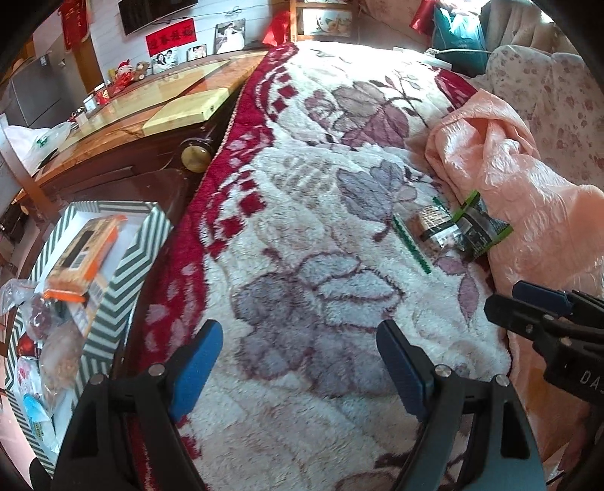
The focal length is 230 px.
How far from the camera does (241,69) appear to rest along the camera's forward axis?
0.55 meters

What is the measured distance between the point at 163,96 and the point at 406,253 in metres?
0.76

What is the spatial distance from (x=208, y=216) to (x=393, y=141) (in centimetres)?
30.5

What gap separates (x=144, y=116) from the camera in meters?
0.40

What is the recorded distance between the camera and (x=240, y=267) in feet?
0.64

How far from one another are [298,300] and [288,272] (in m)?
0.03

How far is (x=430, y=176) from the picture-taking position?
11.49 inches

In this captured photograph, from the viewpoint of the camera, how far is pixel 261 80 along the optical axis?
1.043ft

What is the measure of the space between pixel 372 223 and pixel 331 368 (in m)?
0.14

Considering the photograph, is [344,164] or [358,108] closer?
[344,164]

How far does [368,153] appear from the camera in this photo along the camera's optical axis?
27.8 centimetres

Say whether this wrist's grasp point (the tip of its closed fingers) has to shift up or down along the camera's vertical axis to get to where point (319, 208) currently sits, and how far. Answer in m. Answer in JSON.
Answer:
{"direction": "up", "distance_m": 0.086}

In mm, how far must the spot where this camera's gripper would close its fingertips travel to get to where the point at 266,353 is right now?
38

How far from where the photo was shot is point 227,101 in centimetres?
44.4

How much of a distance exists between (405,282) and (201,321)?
17.0cm

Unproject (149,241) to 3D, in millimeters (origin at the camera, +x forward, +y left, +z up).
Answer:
(175, 133, 16)

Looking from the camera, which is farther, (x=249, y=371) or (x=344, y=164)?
(x=344, y=164)

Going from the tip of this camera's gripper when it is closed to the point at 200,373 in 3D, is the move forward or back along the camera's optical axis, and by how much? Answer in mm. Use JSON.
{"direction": "back", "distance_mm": 48}

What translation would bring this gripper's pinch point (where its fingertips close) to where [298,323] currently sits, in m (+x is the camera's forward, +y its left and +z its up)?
(0.035, 0.000, -0.011)

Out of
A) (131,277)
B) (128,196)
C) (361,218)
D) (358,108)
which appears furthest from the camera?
(358,108)

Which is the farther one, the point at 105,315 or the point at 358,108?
the point at 358,108

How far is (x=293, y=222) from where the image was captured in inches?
8.48

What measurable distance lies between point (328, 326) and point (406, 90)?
1.302 feet

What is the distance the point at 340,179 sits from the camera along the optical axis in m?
0.25

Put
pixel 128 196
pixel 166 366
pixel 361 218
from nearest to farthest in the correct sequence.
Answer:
pixel 166 366 → pixel 361 218 → pixel 128 196

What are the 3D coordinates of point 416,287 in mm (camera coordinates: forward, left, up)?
(181, -102, -23)

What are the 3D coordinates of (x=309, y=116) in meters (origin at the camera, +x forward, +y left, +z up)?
(0.318, -0.017, 0.229)
